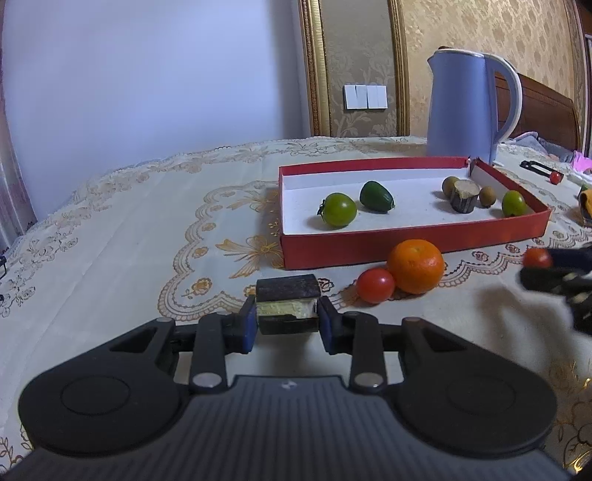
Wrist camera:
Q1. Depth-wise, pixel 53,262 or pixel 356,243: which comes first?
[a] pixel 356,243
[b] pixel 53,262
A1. a

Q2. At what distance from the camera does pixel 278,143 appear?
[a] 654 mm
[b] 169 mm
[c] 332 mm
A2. a

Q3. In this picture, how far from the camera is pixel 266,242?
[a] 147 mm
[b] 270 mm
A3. b

